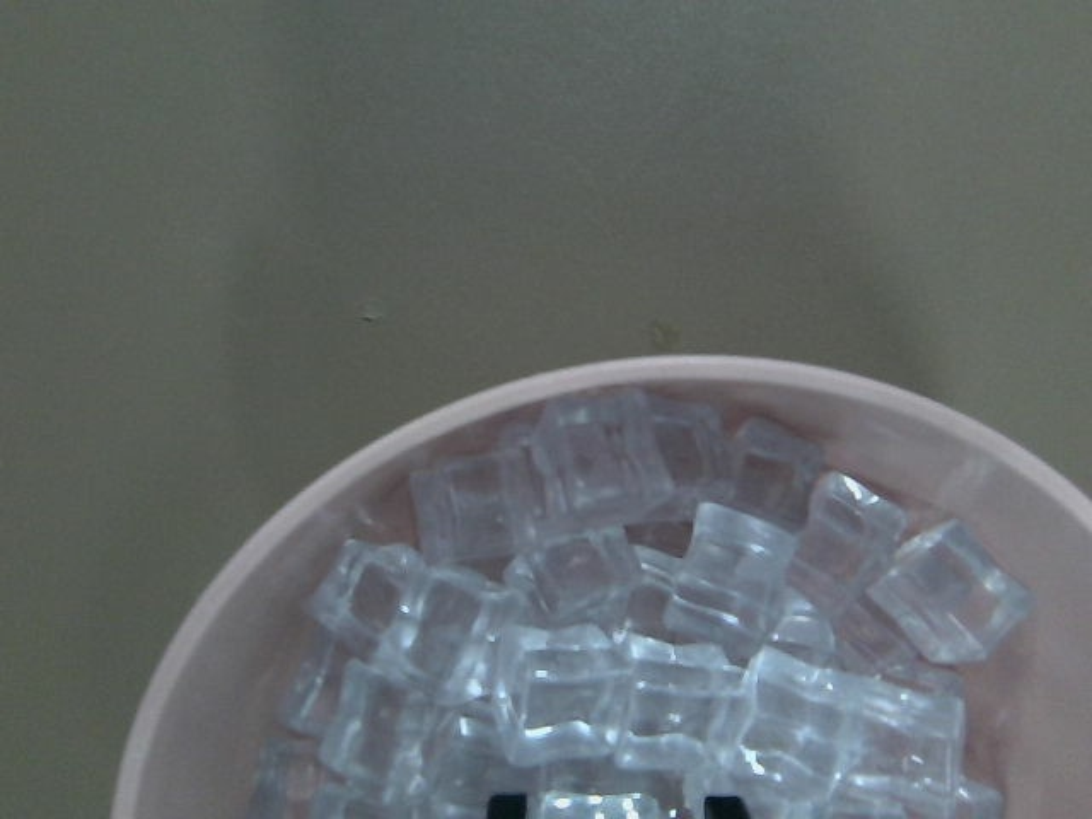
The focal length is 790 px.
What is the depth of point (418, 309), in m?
0.223
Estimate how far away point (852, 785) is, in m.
0.180
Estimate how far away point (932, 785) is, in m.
0.182
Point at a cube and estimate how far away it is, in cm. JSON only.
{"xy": [952, 601], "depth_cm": 17.7}
